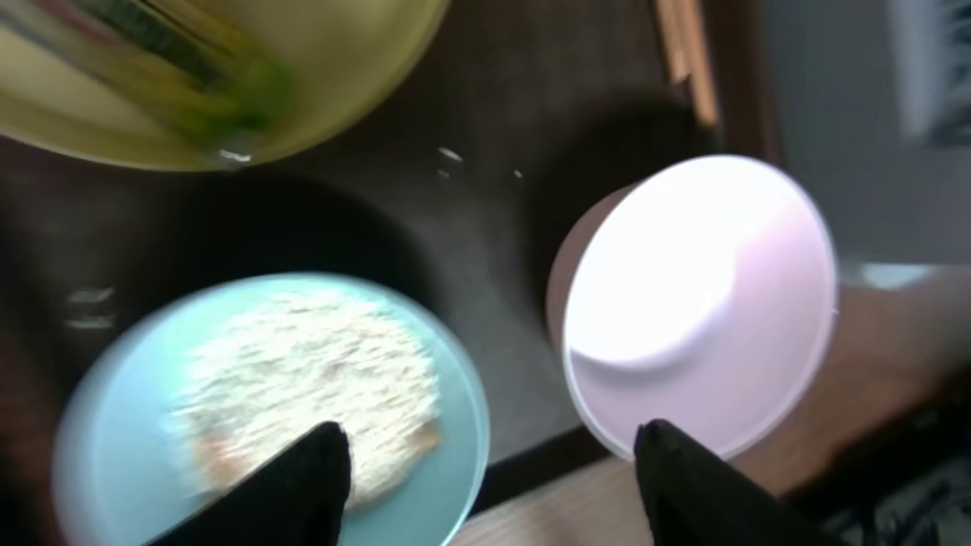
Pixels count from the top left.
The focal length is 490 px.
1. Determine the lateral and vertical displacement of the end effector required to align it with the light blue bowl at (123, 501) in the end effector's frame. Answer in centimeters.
11.4 centimeters left / 5.9 centimeters down
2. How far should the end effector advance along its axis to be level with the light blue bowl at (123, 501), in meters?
Approximately 0.034 meters
